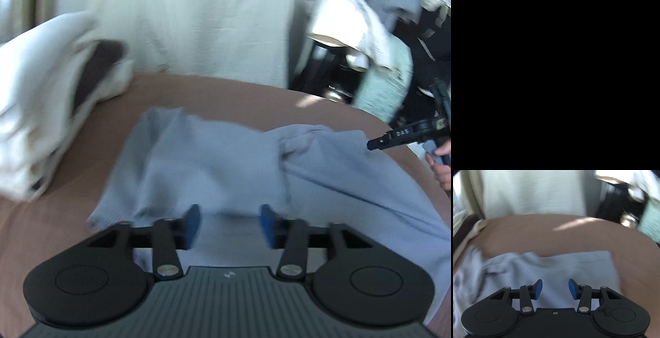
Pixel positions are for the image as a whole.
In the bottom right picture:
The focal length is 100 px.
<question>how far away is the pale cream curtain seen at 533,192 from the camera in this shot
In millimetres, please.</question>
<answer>524 mm</answer>
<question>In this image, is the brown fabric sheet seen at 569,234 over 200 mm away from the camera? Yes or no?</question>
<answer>yes</answer>
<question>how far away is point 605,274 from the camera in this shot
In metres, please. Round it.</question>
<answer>0.23 m</answer>
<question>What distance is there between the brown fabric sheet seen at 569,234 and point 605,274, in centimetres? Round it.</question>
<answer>19 cm</answer>
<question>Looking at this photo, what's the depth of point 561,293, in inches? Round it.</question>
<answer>8 in</answer>
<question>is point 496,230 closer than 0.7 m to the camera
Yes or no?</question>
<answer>yes</answer>
